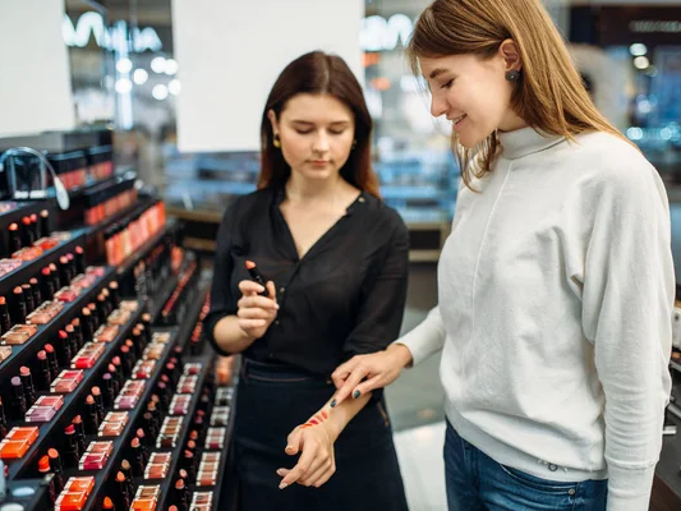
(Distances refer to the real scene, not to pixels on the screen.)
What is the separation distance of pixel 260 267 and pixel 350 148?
0.37 m

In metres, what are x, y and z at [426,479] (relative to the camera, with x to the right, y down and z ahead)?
(0.39, 1.03, 3.12)

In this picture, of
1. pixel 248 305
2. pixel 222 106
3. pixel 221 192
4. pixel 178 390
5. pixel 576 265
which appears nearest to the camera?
pixel 576 265

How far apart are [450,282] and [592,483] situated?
40 cm

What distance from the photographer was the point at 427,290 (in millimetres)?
5954

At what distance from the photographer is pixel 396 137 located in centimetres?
687

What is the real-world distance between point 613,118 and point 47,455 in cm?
847

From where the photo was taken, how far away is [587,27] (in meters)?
7.21

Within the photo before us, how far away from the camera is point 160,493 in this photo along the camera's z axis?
1.56 meters

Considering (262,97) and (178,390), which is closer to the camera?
(178,390)

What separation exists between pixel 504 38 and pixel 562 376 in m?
0.53

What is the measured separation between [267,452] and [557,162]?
105 cm

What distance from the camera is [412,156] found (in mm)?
6923

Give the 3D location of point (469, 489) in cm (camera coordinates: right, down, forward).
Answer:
(24, 43, 126)

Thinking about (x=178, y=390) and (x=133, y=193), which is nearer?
(x=178, y=390)

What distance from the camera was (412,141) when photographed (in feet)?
22.6

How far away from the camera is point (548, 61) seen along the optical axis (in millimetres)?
1007

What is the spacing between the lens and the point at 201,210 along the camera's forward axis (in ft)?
23.4

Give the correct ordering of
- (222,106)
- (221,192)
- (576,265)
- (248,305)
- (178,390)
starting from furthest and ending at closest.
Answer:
(221,192), (222,106), (178,390), (248,305), (576,265)

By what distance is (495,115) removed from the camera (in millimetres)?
1067

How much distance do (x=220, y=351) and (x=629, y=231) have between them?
42.4 inches

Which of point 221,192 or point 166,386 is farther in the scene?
point 221,192

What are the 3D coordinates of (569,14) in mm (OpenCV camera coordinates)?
(2387, -2514, 7095)
